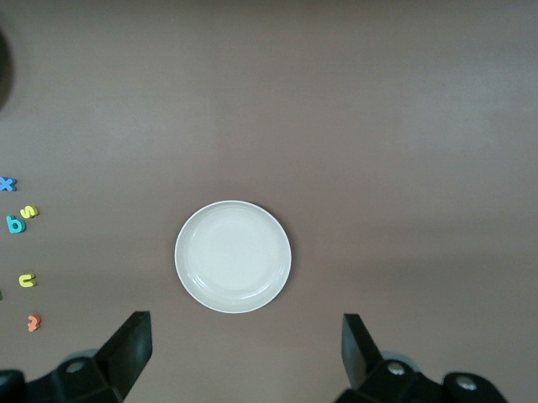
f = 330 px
### How far away is the beige plate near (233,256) from the hand's fingertips? Use a full sentence.
Measured from the fingertips, the beige plate is 412 millimetres away.

